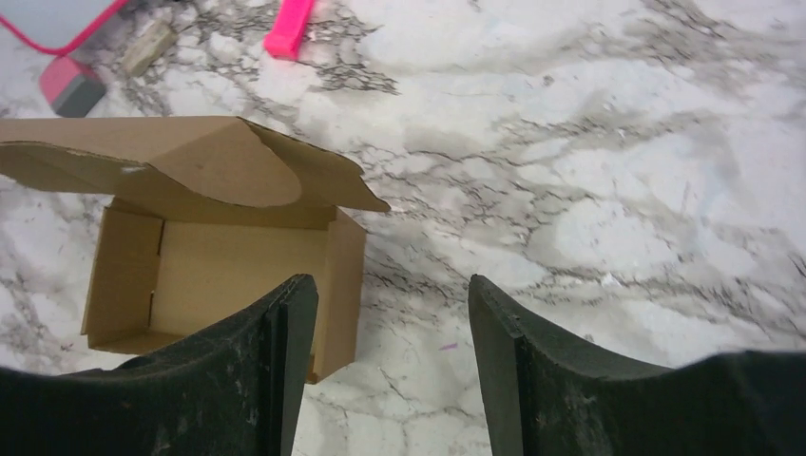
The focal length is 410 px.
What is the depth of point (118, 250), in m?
0.297
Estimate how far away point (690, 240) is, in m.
0.236
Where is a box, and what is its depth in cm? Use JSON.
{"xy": [225, 220], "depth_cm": 31.4}
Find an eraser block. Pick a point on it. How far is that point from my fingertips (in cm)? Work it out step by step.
Where the fingertips would meet: at (391, 283), depth ≈ 14.9 cm
Eraser block: at (71, 85), depth ≈ 36.0 cm
Forward = object depth − fingertip depth = 36.0 − 14.9 = 21.1 cm
Right of the fingertips ≈ -29.0 cm
Down from the fingertips ≈ -14.8 cm
Total distance = √(forward² + right² + down²) = √(21.1² + (-29.0)² + (-14.8)²) = 38.8 cm
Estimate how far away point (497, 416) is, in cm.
10.2
